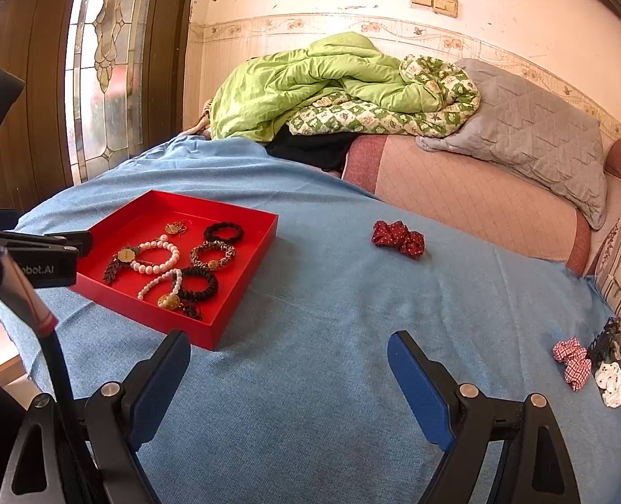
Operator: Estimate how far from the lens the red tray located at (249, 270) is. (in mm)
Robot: 306
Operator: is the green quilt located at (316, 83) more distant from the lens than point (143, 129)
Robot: no
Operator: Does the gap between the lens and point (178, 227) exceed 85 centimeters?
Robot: no
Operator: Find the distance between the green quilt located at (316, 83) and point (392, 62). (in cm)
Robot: 24.3
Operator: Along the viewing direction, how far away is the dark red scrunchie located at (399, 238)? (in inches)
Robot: 16.8
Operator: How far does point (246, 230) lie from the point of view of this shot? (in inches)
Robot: 16.4
